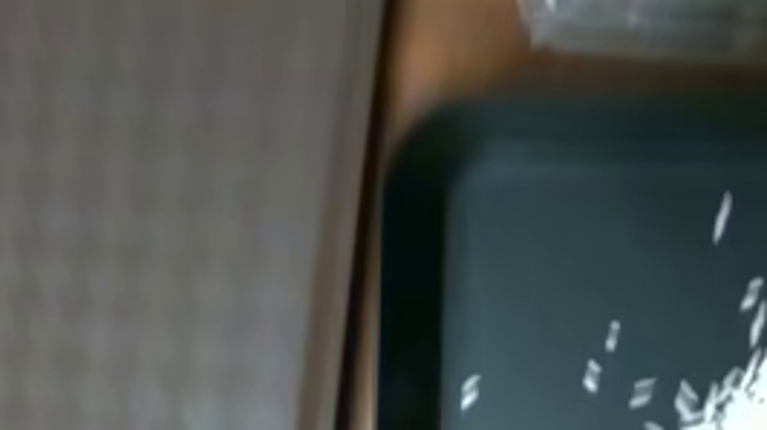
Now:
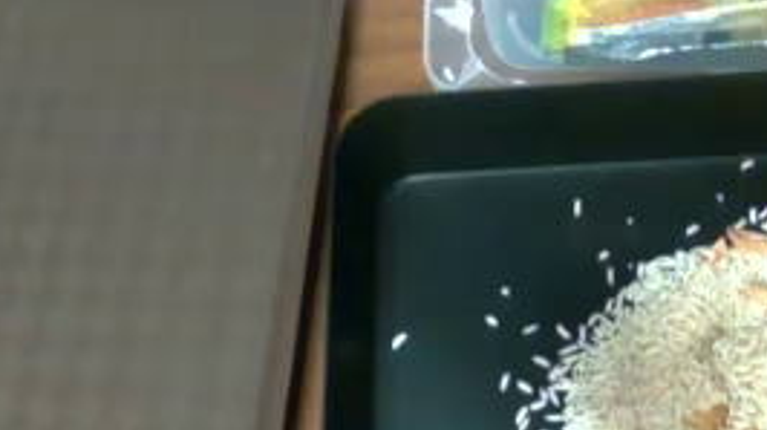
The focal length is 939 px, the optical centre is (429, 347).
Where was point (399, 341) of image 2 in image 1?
[470, 391]
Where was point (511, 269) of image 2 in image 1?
[624, 299]
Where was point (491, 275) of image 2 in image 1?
[596, 304]
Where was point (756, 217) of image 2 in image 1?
out of view
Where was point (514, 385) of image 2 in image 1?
out of view
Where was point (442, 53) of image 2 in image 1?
out of view
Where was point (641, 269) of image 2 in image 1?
out of view
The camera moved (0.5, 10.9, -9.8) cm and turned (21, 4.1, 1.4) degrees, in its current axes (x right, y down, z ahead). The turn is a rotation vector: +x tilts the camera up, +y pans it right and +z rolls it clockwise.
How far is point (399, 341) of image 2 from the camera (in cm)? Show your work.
In image 1: (470, 391)
Lens distortion: small
With the camera's turn undone = (470, 391) rotated by (-21, -4.1, -1.4) degrees = (408, 759)
Shift in y = 759 − 341 = 418 px
Pixels from centre = 759 − 347 = 412 px
Depth = (focal length × move down − pixels from centre × move ahead) / shift = (939 × 10.9 − 412 × (-9.8)) / 418 = (10235.1 − (-4037.6)) / 418 = 14272.7 / 418 = 34.1 cm
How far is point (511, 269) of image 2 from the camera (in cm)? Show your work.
In image 1: (624, 299)
Lens distortion: small
With the camera's turn undone = (624, 299) rotated by (-21, -4.1, -1.4) degrees = (565, 648)
Shift in y = 648 − 269 = 379 px
Pixels from centre = 648 − 347 = 301 px
Depth = (focal length × move down − pixels from centre × move ahead) / shift = (939 × 10.9 − 301 × (-9.8)) / 379 = (10235.1 − (-2949.8)) / 379 = 13184.9 / 379 = 34.8 cm
